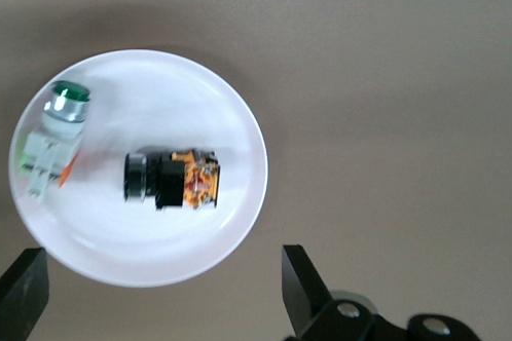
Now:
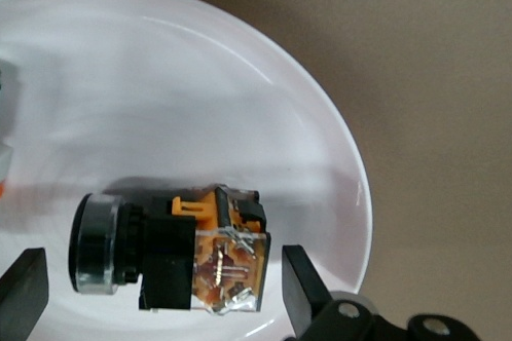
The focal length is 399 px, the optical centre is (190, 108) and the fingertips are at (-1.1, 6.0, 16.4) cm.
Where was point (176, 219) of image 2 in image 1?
[174, 162]
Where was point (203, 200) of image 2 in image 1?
[186, 154]
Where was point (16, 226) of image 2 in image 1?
[82, 177]
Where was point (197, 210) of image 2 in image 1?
[184, 157]
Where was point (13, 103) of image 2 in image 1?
[88, 106]
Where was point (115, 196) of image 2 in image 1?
[143, 154]
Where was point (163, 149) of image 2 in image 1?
[166, 129]
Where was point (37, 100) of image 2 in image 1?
[101, 105]
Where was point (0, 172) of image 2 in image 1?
[81, 142]
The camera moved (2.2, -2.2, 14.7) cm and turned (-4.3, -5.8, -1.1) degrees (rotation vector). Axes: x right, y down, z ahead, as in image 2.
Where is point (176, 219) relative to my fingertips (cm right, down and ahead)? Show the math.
In image 1: (174, 162)
Lens distortion: small
Corrected for the turn = (174, 162) rotated by (4.3, 5.8, 1.1) degrees = (214, 132)
Disparity in y = 132 − 219 = -87 px
Pixels from centre = 132 − 108 = 24 px
Depth = (focal length × move down − pixels from centre × move ahead) / disparity = (399 × (-2.2) − 24 × 14.7) / (-87) = (-877.8 − 352.8) / (-87) = -1230.6 / (-87) = 14.1 cm
Right of the camera = (x − centre x) × depth / focal length = (176 − 190) × 14.1 / 399 = -0.5 cm
Down from the camera = (y − centre y) × depth / focal length = (219 − 108) × 14.1 / 399 = 3.9 cm
From the fingertips = (right, down, depth) − fingertips = (-0.5, 3.9, 14.1) − (-1.1, 6.0, 16.4) = (0.6, -2.1, -2.3) cm
Is that point where the fingertips would close? no
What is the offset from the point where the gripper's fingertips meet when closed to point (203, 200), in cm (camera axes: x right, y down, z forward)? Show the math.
In image 1: (186, 154)
Lens distortion: small
Corrected for the turn = (186, 154) rotated by (4.3, 5.8, 1.1) degrees = (226, 124)
Disparity in y = 124 − 200 = -76 px
Pixels from centre = 124 − 108 = 16 px
Depth = (focal length × move down − pixels from centre × move ahead) / disparity = (399 × (-2.2) − 16 × 14.7) / (-76) = (-877.8 − 235.2) / (-76) = -1113 / (-76) = 14.6 cm
Right of the camera = (x − centre x) × depth / focal length = (203 − 190) × 14.6 / 399 = 0.5 cm
Down from the camera = (y − centre y) × depth / focal length = (200 − 108) × 14.6 / 399 = 3.4 cm
From the fingertips = (right, down, depth) − fingertips = (0.5, 3.4, 14.6) − (-1.1, 6.0, 16.4) = (1.6, -2.6, -1.8) cm
Is that point where the fingertips would close? no
